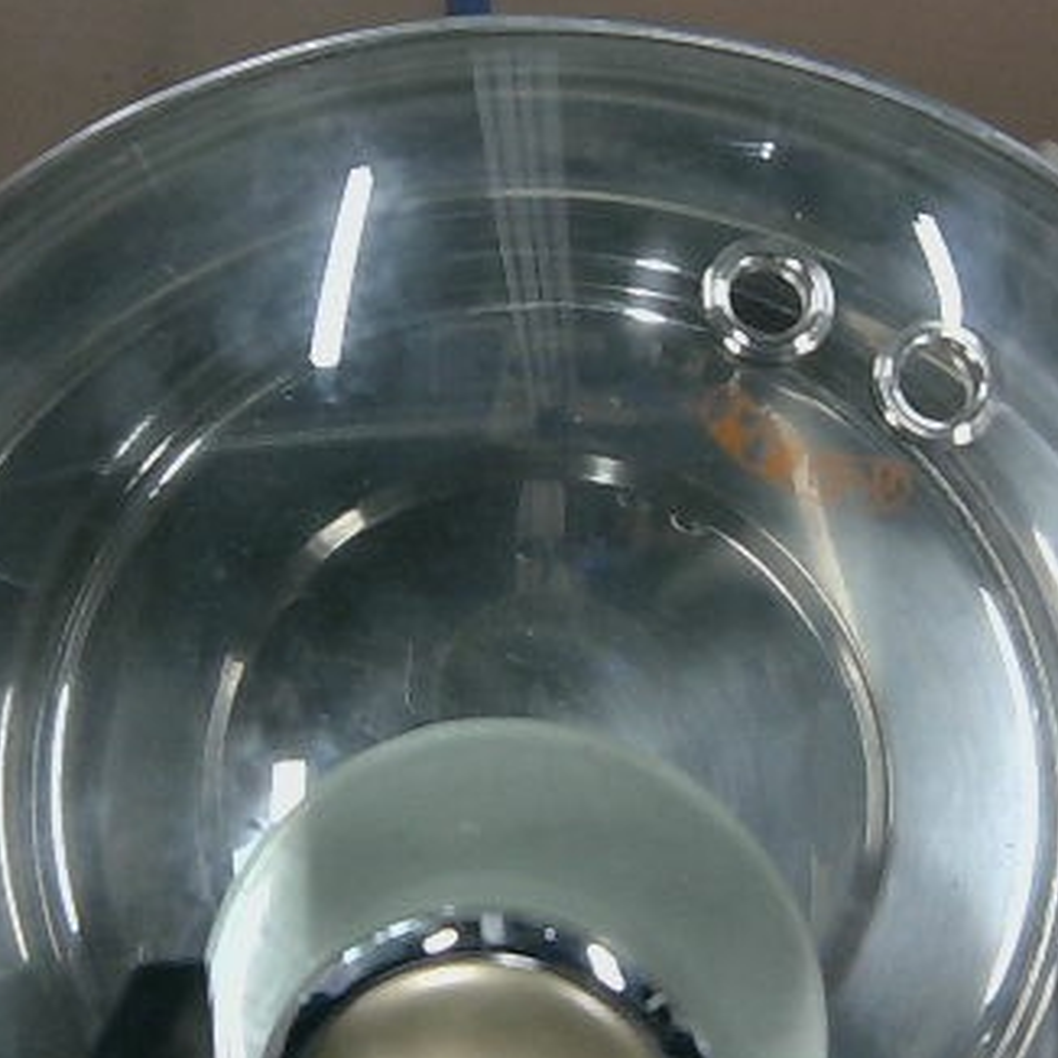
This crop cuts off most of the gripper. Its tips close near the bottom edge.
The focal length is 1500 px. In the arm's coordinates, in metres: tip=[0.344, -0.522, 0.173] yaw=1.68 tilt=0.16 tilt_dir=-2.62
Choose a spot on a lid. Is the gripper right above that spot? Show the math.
Lid: at (1014, 728)
Going straight down, the gripper lands at: (627, 1008)
Gap right in the picture ≈ 0.067 m
Gap up in the picture ≈ 0.015 m
Picture right, in the arm's axes = (cos(yaw), sin(yaw)) = (cos(1.68), sin(1.68)) = (-0.109, 0.994)
Picture up, in the arm's axes = (-sin(yaw), cos(yaw)) = (-0.994, -0.109)
Move = gap right × picture right + gap up × picture up = 0.067 × (-0.109, 0.994) + 0.015 × (-0.994, -0.109) = (-0.022, 0.065) m
Target = tip + move = (0.344, -0.522) + (-0.022, 0.065) = (0.322, -0.457) m
Distance to move = √((-0.022)² + 0.065²) = 0.069 m
Lined up (within 0.02 m)? 0.069 ≥ 0.02, so no
